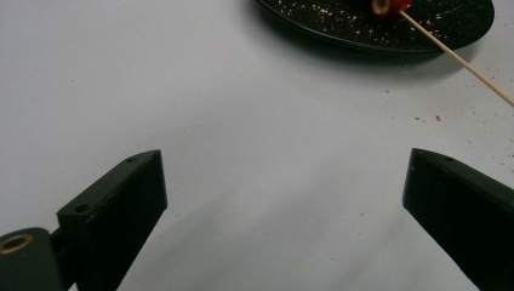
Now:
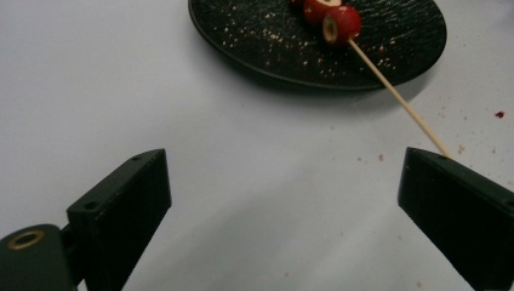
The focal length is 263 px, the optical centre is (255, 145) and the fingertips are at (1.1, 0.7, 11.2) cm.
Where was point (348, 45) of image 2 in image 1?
[399, 17]
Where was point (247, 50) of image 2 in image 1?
[302, 19]
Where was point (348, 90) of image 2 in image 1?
[405, 52]
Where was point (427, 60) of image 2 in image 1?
[478, 30]
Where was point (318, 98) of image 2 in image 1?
[369, 66]
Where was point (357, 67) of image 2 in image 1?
[407, 37]
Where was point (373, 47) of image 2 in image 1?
[420, 22]
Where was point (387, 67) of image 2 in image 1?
[438, 36]
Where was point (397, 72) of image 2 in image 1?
[449, 40]
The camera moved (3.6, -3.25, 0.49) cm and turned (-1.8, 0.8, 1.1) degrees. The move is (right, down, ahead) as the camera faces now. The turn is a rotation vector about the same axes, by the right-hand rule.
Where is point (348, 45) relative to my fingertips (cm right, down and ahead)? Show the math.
Match in image 1: (399, 17)
Lens distortion: small
Without the rotation = (399, 17) rotated by (1.8, -0.8, -1.1) degrees = (394, 5)
Parallax in x = 394 − 348 = 46 px
Pixels from centre = 394 − 255 = 139 px
Depth = (focal length × move right − pixels from centre × move ahead) ÷ parallax = (263 × 3.6 − 139 × 0.49) ÷ 46 = (946.8 − 68.11) ÷ 46 = 878.69 ÷ 46 = 19.1 cm
Right of the camera = (x − centre x) × depth ÷ focal length = (348 − 255) × 19.1 ÷ 263 = 6.8 cm
Down from the camera = (y − centre y) × depth ÷ focal length = (45 − 145) × 19.1 ÷ 263 = -7.3 cm
Offset = (right, down, depth) − fingertips = (6.8, -7.3, 19.1) − (1.1, 0.7, 11.2) = (5.7, -8.0, 7.9) cm
Between the fingers? no
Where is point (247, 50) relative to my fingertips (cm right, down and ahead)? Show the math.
Match in image 1: (302, 19)
Lens distortion: small
Without the rotation = (302, 19) rotated by (1.8, -0.8, -1.1) degrees = (296, 8)
Parallax in x = 296 − 247 = 49 px
Pixels from centre = 296 − 255 = 41 px
Depth = (focal length × move right − pixels from centre × move ahead) ÷ parallax = (263 × 3.6 − 41 × 0.49) ÷ 49 = (946.8 − 20.09) ÷ 49 = 926.71 ÷ 49 = 18.9 cm
Right of the camera = (x − centre x) × depth ÷ focal length = (247 − 255) × 18.9 ÷ 263 = -0.6 cm
Down from the camera = (y − centre y) × depth ÷ focal length = (50 − 145) × 18.9 ÷ 263 = -6.8 cm
Offset = (right, down, depth) − fingertips = (-0.6, -6.8, 18.9) − (1.1, 0.7, 11.2) = (-1.7, -7.5, 7.7) cm
Between the fingers? no
